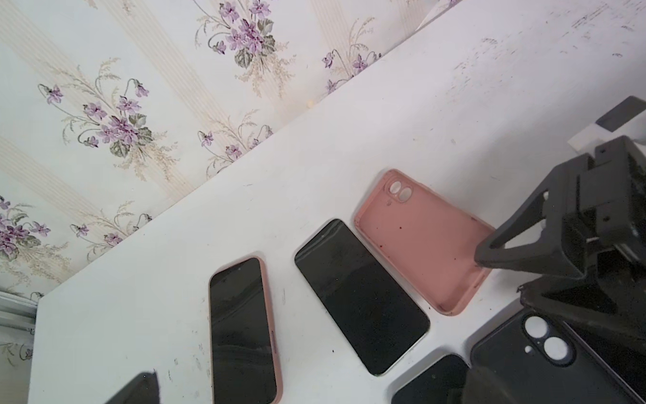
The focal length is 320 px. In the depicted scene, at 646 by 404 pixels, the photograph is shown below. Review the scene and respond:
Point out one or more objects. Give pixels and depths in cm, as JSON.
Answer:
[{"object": "black phone", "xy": [359, 293], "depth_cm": 32.2}, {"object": "pink phone case", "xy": [421, 241], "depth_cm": 33.1}, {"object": "white worktop", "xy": [508, 85], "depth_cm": 38.7}, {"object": "cased phone", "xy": [244, 337], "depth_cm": 34.1}]

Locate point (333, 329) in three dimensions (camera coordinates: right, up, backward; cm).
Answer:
(1.0, -12.0, -32.2)

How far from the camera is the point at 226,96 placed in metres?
0.47

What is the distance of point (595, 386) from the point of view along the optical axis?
23.3 centimetres

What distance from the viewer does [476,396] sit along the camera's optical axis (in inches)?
3.54

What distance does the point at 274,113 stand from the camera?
507 mm

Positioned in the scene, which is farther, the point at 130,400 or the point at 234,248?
the point at 234,248

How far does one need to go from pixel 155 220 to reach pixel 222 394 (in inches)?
11.21

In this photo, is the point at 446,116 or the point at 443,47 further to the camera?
the point at 443,47

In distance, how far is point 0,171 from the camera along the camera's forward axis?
409mm

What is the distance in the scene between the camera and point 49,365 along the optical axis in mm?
430

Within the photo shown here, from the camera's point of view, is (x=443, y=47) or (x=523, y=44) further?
(x=443, y=47)

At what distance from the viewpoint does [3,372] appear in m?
0.46

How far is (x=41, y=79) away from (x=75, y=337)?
1.046 feet

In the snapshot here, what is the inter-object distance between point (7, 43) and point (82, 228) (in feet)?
0.81

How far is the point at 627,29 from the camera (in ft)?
1.21

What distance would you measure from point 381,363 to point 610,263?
186mm

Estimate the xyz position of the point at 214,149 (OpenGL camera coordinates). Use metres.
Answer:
(-0.170, 0.077, -0.500)
